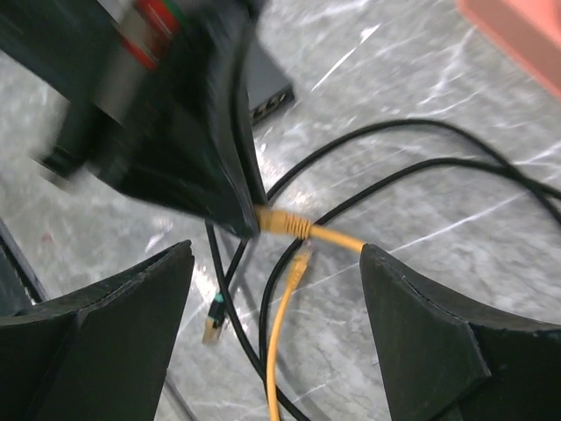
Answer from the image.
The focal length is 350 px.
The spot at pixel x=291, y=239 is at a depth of 31 centimetres.
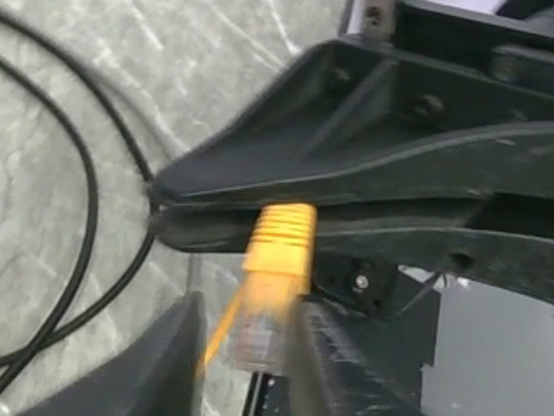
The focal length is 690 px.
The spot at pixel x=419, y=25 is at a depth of 21 centimetres.
